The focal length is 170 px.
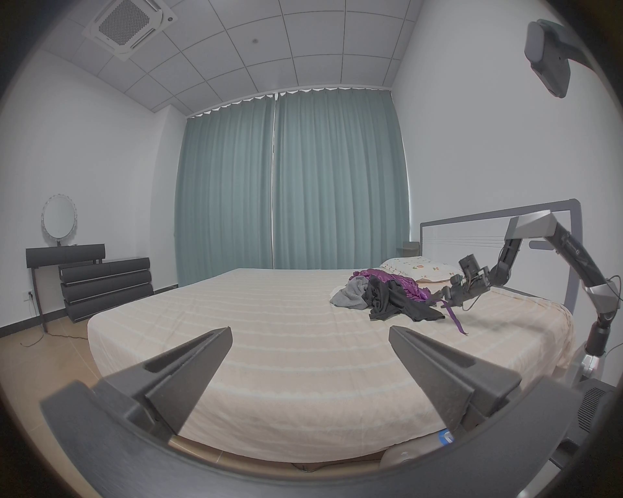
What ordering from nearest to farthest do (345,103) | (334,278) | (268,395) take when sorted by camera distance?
(268,395) → (334,278) → (345,103)

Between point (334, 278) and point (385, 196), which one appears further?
point (385, 196)

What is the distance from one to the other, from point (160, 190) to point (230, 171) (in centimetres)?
110.6

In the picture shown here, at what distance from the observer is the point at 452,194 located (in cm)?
106.8

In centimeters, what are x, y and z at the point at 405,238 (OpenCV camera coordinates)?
(116.8, -13.7, 192.5)

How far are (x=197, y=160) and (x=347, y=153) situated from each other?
7.153 feet

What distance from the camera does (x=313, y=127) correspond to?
74.83 inches

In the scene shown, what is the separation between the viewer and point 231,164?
2021mm

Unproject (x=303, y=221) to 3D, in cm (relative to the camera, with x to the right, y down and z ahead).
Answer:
(-8.5, -32.4, 198.4)

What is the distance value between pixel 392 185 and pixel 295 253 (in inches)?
57.43

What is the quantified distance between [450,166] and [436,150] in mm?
271

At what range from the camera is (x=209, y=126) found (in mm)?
2031

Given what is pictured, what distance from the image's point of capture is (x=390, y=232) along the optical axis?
75.53 inches

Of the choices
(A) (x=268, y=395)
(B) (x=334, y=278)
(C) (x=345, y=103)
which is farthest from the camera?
(C) (x=345, y=103)

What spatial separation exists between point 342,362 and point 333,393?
9.7cm

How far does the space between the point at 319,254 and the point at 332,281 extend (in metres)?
0.83

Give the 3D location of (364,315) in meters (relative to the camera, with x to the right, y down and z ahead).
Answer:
(0.208, 0.257, 0.613)

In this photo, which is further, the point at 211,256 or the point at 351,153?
the point at 211,256

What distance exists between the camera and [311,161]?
193.1 centimetres

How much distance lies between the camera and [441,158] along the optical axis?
1133 mm

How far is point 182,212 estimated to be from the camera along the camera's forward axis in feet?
6.97

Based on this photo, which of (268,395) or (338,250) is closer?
(268,395)

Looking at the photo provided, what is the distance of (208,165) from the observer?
205.6cm
